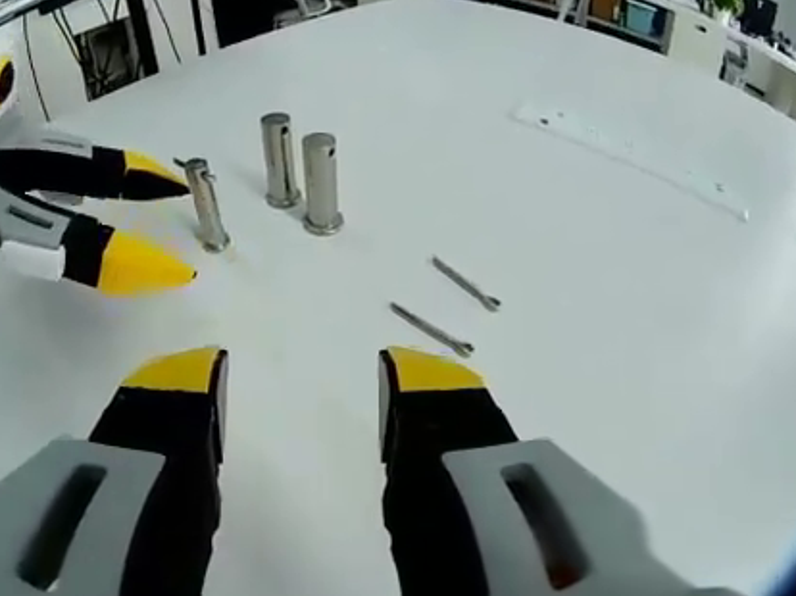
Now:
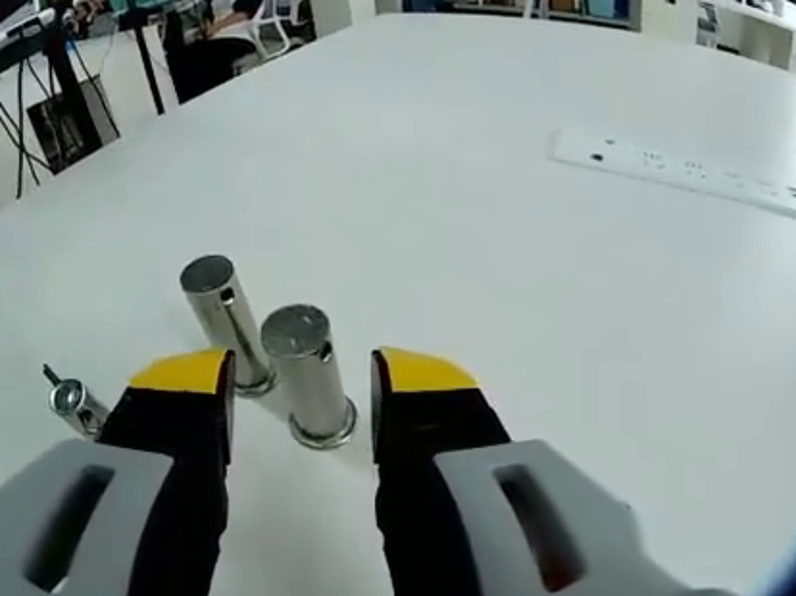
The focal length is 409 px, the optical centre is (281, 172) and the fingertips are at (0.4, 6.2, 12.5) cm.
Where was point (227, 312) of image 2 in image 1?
[281, 143]
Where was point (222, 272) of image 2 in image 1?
[282, 118]
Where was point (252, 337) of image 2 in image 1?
[291, 170]
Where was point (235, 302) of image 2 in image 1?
[287, 139]
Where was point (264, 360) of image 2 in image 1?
[294, 186]
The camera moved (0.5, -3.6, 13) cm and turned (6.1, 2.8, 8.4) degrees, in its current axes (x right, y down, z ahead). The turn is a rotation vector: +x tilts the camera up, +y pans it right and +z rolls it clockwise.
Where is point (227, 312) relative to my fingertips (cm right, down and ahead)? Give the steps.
Same point in image 1: (281, 143)
Lens distortion: small
Without the rotation = (281, 143) rotated by (-6.1, -2.8, -8.4) degrees = (260, 188)
Shift in y = 188 - 312 = -124 px
Pixels from centre = 188 - 172 = 16 px
Depth = (focal length * move down - pixels from centre * move ahead) / shift = (409 * (-3.6) - 16 * 13) / (-124) = (-1472.4 - 208) / (-124) = -1680.4 / (-124) = 13.6 cm
Right of the camera ≈ -1.9 cm
Down from the camera ≈ 4.9 cm
Offset = (right, down, depth) - fingertips = (-1.9, 4.9, 13.6) - (0.4, 6.2, 12.5) = (-2.3, -1.3, 1.1) cm
Between the fingers? maybe
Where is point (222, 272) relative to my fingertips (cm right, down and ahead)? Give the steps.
Same point in image 1: (282, 118)
Lens distortion: small
Without the rotation = (282, 118) rotated by (-6.1, -2.8, -8.4) degrees = (257, 164)
Shift in y = 164 - 272 = -108 px
Pixels from centre = 164 - 172 = -8 px
Depth = (focal length * move down - pixels from centre * move ahead) / shift = (409 * (-3.6) - (-8) * 13) / (-108) = (-1472.4 - (-104)) / (-108) = -1368.4 / (-108) = 12.7 cm
Right of the camera = (x - centre x) * depth / focal length = (222 - 281) * 12.7 / 409 = -1.8 cm
Down from the camera = (y - centre y) * depth / focal length = (272 - 172) * 12.7 / 409 = 3.1 cm
Offset = (right, down, depth) - fingertips = (-1.8, 3.1, 12.7) - (0.4, 6.2, 12.5) = (-2.2, -3.1, 0.2) cm
Between the fingers? no
